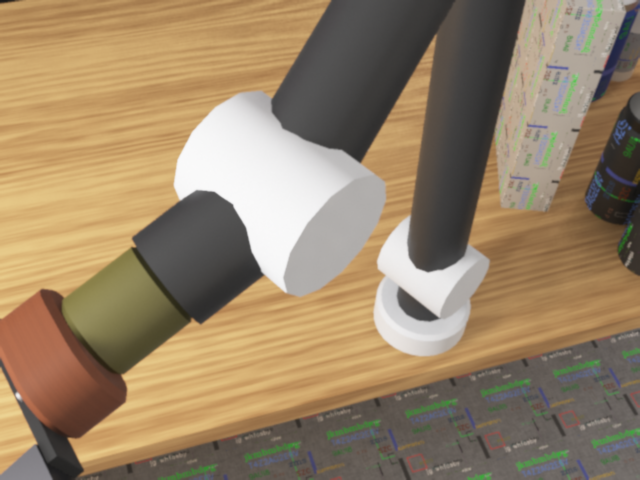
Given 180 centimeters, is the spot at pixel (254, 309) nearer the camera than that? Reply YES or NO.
YES

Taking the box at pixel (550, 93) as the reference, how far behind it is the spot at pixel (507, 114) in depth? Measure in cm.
around 14.2 centimeters

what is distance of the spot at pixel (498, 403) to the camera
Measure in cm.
around 166.6 centimeters

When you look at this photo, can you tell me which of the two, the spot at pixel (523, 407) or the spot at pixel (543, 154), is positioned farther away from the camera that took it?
the spot at pixel (523, 407)

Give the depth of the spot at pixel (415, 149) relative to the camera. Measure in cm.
around 106.5 centimeters

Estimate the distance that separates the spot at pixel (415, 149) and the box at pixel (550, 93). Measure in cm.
around 21.7 centimeters

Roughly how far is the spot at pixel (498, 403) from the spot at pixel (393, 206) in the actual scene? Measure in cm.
around 78.0 centimeters

